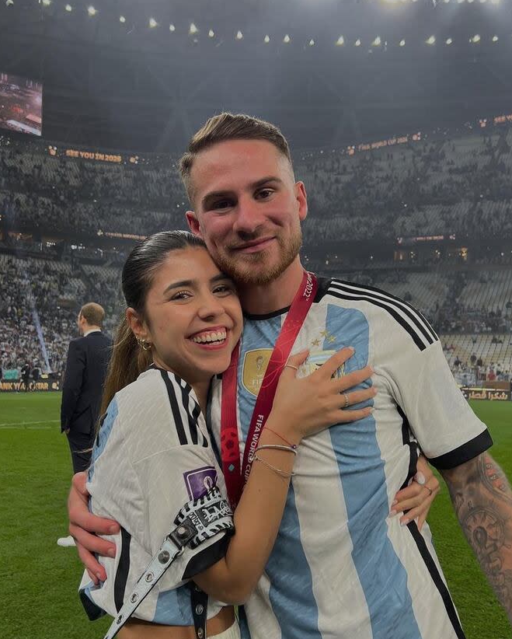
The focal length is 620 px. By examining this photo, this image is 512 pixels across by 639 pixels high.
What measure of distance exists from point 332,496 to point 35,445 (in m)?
11.3

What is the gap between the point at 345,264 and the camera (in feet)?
175

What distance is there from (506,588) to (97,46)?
51.8 metres

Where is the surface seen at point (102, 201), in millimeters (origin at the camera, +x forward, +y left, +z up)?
(54751, 13170, 10051)

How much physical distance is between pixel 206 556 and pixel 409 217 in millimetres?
52113

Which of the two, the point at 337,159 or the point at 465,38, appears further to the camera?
the point at 337,159

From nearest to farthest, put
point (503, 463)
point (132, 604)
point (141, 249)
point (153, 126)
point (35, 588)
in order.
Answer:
1. point (132, 604)
2. point (141, 249)
3. point (35, 588)
4. point (503, 463)
5. point (153, 126)

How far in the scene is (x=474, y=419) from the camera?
1.70 m

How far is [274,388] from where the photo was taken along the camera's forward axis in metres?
1.67

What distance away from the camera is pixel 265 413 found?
1.65m

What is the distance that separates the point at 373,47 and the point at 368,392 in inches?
2050

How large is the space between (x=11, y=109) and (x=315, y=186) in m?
25.3

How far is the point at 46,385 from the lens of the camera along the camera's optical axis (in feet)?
96.8

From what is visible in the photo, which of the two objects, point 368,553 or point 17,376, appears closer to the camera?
point 368,553

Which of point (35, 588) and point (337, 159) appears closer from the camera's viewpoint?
point (35, 588)

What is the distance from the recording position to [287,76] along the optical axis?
5233 cm

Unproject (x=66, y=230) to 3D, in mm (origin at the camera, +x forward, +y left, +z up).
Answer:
(50838, 15083, 7041)

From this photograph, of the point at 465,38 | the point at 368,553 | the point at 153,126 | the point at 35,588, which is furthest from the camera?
the point at 153,126

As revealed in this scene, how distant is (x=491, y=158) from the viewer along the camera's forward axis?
50.1m

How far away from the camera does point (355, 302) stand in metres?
1.81

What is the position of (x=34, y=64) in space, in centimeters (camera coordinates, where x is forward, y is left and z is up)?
(4733, 1612, 1852)

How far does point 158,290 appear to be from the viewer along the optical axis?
1.82 metres

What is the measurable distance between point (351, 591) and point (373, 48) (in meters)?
52.4
